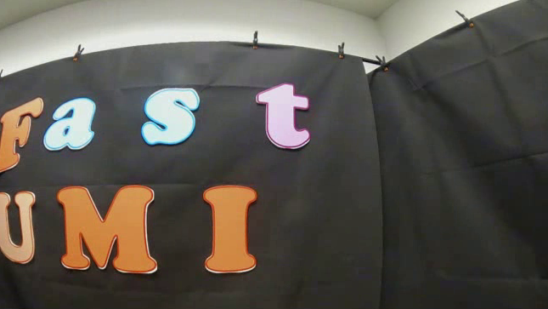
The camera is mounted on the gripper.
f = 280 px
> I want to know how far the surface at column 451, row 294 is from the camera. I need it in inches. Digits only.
22.0
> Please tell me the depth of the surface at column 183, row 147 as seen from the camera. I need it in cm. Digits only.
85.0
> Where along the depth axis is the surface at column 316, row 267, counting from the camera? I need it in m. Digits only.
0.811
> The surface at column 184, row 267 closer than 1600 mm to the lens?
Yes.
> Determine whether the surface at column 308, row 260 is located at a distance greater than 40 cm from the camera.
Yes.
